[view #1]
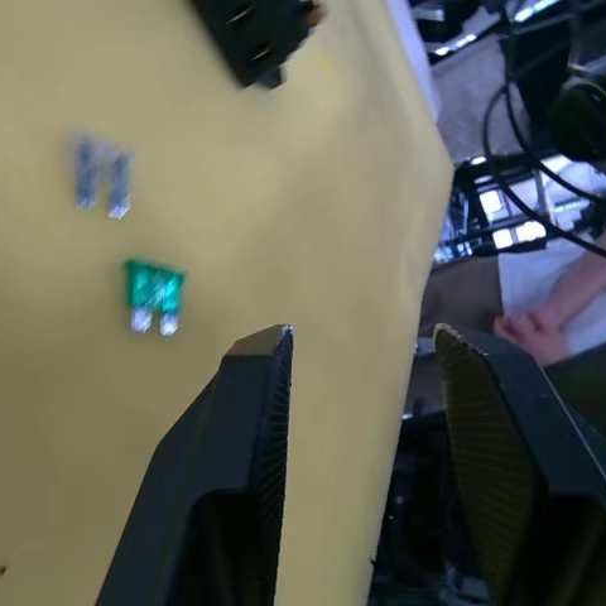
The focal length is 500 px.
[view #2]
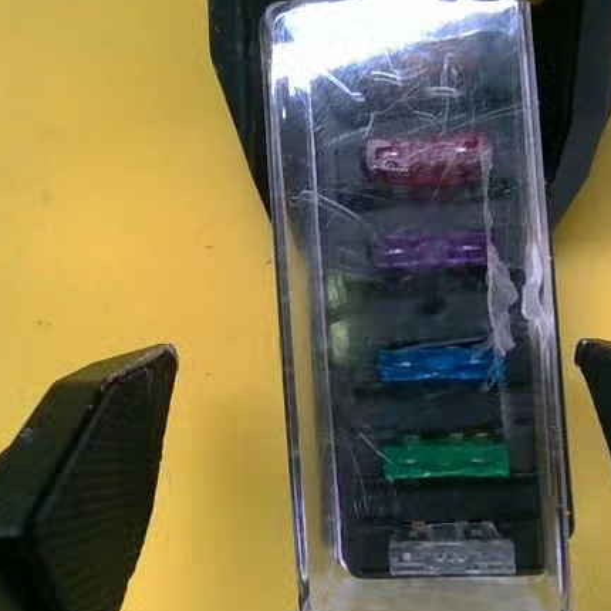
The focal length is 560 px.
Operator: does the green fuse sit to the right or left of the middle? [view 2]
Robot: right
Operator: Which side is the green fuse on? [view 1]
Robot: left
